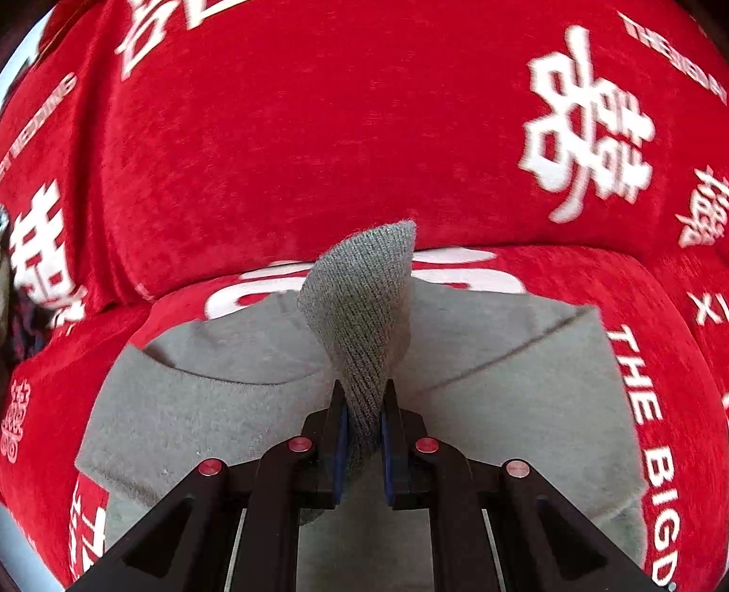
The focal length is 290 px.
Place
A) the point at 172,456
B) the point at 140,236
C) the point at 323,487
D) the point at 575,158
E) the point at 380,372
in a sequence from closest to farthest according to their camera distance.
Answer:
the point at 323,487
the point at 380,372
the point at 172,456
the point at 575,158
the point at 140,236

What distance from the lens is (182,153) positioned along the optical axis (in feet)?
0.70

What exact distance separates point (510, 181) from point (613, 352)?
0.18 metres

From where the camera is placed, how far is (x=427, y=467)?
2.69 inches

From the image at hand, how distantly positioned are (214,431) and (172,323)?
0.611 feet

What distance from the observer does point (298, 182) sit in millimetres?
233

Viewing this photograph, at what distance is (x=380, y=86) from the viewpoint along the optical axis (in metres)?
0.18

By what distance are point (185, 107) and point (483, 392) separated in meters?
0.34

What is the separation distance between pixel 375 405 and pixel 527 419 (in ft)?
0.41

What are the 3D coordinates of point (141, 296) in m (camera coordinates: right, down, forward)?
(-0.352, -0.005, 0.365)

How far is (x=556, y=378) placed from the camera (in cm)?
17.1

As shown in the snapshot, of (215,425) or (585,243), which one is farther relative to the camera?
(585,243)

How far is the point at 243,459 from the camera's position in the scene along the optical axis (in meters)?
0.17

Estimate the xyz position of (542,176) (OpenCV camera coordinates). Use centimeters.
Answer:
(16.0, -11.0, 21.4)

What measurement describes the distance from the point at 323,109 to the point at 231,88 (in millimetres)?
86

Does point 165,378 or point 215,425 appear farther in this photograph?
point 165,378

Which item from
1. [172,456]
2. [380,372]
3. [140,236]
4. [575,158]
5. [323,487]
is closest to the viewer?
[323,487]

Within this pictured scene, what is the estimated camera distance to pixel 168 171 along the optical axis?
22.4 centimetres

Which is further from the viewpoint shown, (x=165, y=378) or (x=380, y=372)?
(x=165, y=378)

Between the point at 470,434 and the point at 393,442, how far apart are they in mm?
110

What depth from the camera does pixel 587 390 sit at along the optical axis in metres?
0.16

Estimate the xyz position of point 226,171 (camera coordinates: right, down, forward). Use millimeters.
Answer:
(-123, -113, 225)

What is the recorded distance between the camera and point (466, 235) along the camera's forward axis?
279 millimetres
